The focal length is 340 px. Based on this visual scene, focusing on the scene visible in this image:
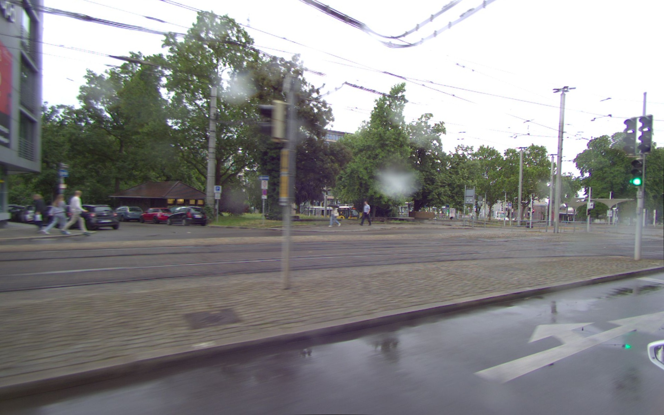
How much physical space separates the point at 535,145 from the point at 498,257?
214 feet

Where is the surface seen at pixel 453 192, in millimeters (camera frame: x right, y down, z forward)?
(15351, -2109, 43746)

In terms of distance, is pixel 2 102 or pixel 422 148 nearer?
pixel 2 102

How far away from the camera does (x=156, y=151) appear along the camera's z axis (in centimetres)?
3419

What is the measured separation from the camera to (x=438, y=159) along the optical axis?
1925 inches

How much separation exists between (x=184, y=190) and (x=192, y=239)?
28209mm

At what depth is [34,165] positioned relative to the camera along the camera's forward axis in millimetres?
21422

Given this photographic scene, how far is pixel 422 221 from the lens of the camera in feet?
106

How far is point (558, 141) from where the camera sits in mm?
28237

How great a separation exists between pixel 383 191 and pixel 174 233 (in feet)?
69.1

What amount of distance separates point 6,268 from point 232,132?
34136 millimetres

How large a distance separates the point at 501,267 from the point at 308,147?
79.2ft

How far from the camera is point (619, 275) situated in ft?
25.7

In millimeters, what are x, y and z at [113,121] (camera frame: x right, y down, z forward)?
(-27114, -10484, 41843)

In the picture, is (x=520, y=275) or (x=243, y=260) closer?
(x=520, y=275)

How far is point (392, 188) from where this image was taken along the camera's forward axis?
33645 millimetres

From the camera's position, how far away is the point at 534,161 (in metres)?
65.1

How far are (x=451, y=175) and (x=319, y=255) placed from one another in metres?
39.4

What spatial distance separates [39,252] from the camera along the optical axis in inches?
316

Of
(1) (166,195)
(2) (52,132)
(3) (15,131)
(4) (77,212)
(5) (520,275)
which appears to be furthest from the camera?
(2) (52,132)

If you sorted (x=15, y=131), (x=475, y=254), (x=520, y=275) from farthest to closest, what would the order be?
(x=15, y=131)
(x=475, y=254)
(x=520, y=275)

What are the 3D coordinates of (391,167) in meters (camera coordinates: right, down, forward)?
(5.42, -3.95, 32.59)

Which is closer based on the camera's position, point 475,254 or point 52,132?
point 475,254
